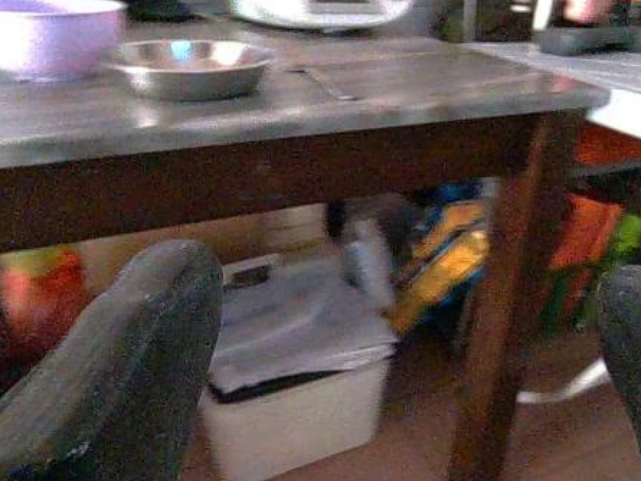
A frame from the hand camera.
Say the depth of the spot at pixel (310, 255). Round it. 42in
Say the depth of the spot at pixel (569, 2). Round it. 35in
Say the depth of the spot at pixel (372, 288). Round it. 41in
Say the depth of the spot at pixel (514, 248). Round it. 27in
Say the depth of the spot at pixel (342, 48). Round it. 30in
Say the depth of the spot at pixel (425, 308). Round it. 42in
